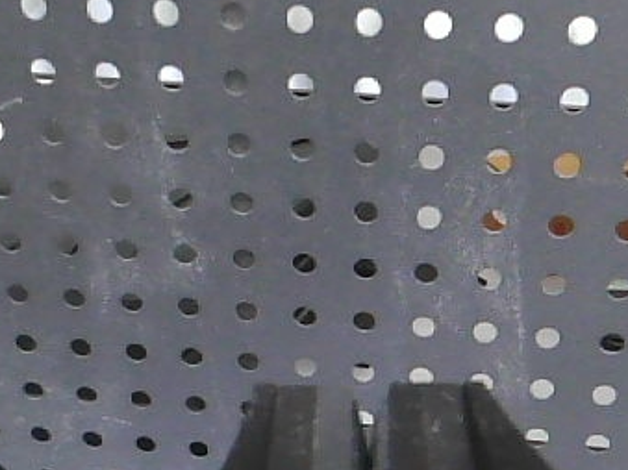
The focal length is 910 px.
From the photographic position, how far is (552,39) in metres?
0.203

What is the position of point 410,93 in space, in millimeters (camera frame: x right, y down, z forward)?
(23, -33, 215)

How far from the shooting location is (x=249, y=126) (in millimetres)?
226

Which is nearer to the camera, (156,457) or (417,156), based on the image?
(417,156)

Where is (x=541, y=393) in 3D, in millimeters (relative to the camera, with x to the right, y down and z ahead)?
(60, 42, 242)

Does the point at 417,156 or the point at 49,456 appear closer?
the point at 417,156

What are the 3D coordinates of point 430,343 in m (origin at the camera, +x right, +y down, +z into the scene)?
(0.031, 0.029, 0.243)

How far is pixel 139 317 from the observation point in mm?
257

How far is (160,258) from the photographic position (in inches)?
9.75

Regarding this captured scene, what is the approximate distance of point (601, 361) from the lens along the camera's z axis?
23.5 centimetres

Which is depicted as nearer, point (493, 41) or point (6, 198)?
point (493, 41)

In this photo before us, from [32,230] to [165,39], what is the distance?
67mm

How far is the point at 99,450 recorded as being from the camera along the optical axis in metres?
0.282

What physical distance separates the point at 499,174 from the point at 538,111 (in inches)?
0.72

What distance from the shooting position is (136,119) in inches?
9.10

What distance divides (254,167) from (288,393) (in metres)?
0.128

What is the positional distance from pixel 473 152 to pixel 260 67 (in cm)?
5.5

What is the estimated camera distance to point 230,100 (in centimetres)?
22.4

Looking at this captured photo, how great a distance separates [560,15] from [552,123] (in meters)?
0.025

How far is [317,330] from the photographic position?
24.8 cm

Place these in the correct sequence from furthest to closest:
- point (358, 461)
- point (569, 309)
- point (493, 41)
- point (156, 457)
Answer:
point (156, 457)
point (569, 309)
point (493, 41)
point (358, 461)

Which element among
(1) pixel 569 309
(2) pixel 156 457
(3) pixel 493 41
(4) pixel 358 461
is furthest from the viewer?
(2) pixel 156 457

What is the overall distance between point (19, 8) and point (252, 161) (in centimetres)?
6.6
